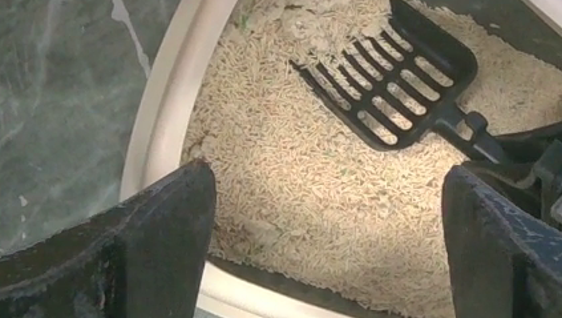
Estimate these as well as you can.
Operator: Can you tell how far the spot at pixel [468, 68] is from the camera? Round it.
Robot: 16in.
Operator: I want to know how far the spot at pixel [288, 244] is from the spot at pixel [525, 272]. Round it.
Robot: 13in.
Operator: Guess how far the spot at pixel [407, 316] is from the lens. Round it.
Robot: 17in.
Operator: camera to the spot at pixel [391, 232] distance pls
Round it.
Robot: 17in.
Operator: How far does the camera sit from the spot at pixel [323, 276]? Round it.
Robot: 17in.
Operator: Estimate the distance between the camera and the spot at pixel [478, 33]. Round it.
Robot: 17in.
Operator: Guess how far the spot at pixel [288, 244] is from the lens. Round it.
Robot: 16in.
